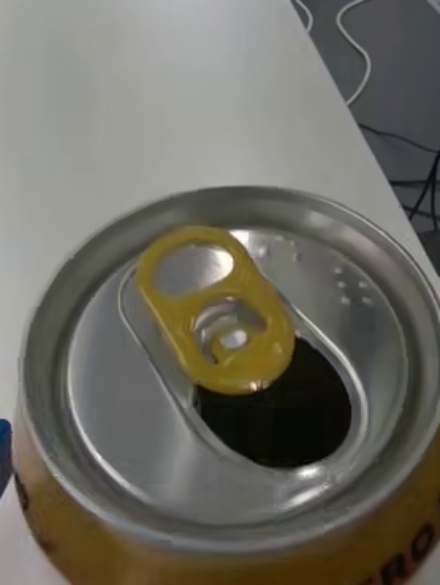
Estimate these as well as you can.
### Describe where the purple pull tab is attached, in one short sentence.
The pull tab is yellow, not purple, and it is attached to the top of the can.

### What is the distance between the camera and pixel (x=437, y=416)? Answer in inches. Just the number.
2.9

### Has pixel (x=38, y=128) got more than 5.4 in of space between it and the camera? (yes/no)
yes

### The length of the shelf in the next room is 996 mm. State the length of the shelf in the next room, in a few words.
996 mm

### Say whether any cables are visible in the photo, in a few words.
Yes, cables are visible.

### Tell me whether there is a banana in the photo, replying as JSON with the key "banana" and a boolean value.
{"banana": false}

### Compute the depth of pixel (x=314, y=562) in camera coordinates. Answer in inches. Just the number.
2.7

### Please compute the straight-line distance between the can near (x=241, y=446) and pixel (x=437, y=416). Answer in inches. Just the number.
0.9

